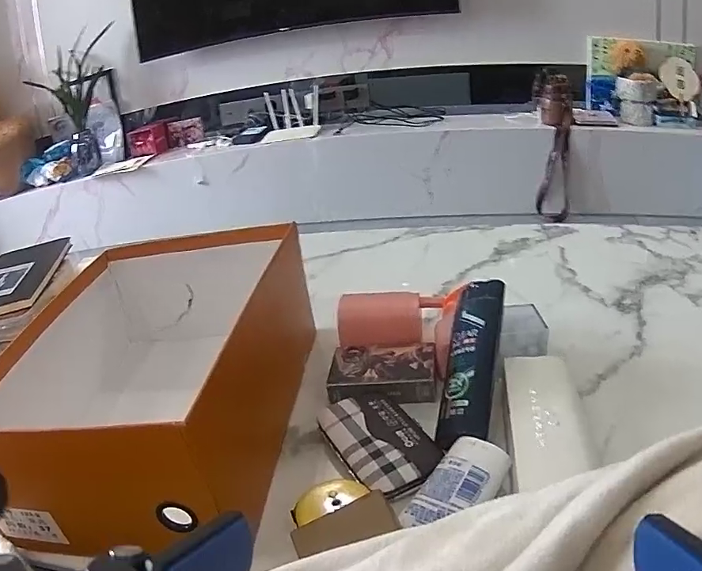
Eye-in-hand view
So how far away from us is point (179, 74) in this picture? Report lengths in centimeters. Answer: 220.7cm
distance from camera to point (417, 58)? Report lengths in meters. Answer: 2.006m
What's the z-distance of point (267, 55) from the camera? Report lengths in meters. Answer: 2.106m
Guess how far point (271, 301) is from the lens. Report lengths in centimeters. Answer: 46.9cm
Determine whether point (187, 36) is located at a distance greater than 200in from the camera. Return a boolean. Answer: False
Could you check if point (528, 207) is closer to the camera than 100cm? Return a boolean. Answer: False
